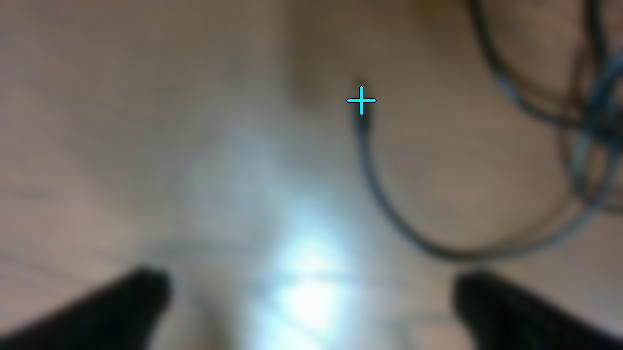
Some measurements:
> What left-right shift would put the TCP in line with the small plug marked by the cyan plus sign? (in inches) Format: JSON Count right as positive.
{"right_in": 1.2}
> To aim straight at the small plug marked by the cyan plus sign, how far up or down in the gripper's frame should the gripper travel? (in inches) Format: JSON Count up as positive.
{"up_in": 1.1}
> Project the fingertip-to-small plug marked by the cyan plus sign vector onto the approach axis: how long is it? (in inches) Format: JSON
{"result_in": 5.0}
